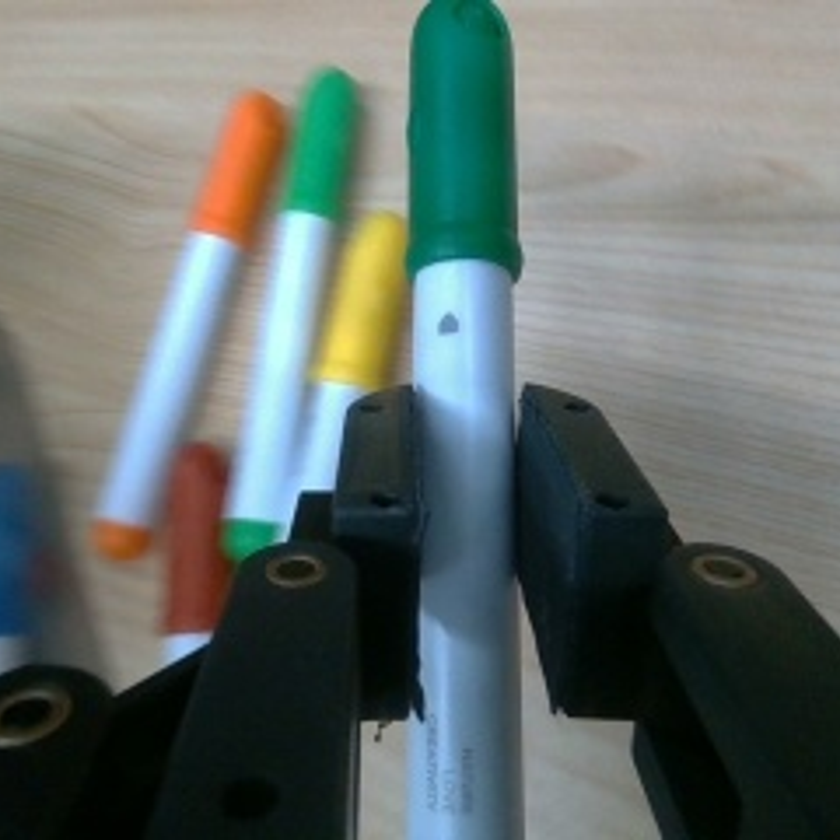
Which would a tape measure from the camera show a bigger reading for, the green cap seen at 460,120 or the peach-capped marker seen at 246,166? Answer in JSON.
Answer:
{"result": "the peach-capped marker"}
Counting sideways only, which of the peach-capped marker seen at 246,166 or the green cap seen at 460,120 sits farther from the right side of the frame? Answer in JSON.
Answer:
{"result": "the peach-capped marker"}
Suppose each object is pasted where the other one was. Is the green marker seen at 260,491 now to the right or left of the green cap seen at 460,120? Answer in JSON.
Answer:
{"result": "right"}
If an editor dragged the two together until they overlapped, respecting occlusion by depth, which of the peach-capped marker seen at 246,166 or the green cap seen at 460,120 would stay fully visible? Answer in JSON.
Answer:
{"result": "the green cap"}
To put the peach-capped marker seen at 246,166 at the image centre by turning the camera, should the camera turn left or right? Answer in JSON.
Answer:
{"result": "left"}
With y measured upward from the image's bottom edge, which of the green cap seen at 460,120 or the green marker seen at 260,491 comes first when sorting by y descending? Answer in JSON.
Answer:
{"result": "the green cap"}
